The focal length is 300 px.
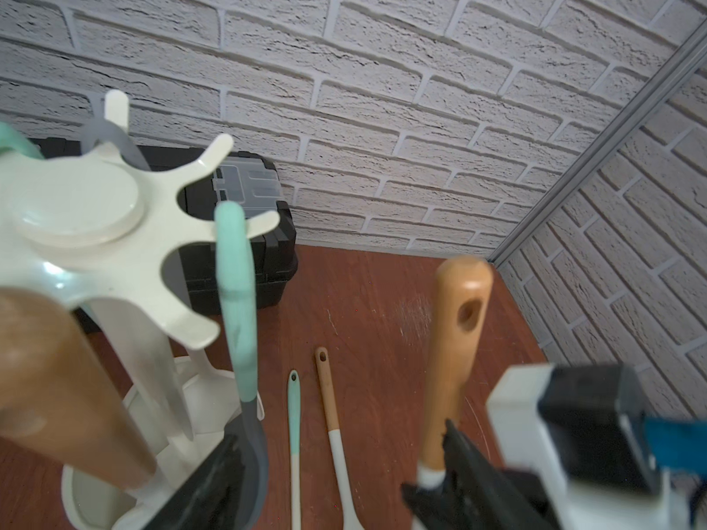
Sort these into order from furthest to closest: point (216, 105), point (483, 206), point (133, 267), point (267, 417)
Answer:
point (483, 206)
point (216, 105)
point (267, 417)
point (133, 267)

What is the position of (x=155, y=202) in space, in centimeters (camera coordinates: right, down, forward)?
(-5.9, -1.7, 8.7)

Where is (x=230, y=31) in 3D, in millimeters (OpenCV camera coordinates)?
(-163, -289, 397)

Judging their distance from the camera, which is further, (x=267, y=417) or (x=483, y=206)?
(x=483, y=206)

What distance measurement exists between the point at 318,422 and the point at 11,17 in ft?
2.019

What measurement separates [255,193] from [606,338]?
707 millimetres

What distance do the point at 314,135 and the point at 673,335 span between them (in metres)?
0.684

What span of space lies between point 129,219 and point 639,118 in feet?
2.612

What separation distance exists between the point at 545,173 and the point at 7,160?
0.801 m

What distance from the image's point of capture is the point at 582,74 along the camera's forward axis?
20.62 inches

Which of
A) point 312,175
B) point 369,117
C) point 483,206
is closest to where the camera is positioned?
point 369,117

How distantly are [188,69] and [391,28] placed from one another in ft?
0.950

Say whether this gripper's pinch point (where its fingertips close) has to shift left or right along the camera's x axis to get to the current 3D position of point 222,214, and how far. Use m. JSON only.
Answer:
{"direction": "left", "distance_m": 0.035}

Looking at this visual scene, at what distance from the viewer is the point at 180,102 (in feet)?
1.469

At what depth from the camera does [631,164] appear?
1.918ft

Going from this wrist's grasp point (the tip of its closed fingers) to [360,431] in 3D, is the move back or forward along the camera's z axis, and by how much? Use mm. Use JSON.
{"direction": "forward", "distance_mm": 354}

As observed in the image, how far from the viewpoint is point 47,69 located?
391 mm

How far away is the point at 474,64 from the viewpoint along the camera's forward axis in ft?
1.578

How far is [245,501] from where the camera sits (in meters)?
0.120

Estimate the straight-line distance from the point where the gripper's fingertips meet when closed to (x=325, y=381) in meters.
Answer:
0.392

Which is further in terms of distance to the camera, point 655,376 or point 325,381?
point 655,376

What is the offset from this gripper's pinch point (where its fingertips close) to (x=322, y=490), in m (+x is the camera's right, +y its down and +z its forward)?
(-0.040, 0.229, 0.293)

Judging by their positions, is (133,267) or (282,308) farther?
(282,308)

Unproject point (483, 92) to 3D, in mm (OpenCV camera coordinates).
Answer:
(219, -272, 519)

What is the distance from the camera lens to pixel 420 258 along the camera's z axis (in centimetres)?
73.4

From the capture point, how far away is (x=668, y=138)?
53.9 cm

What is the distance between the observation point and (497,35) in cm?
45.7
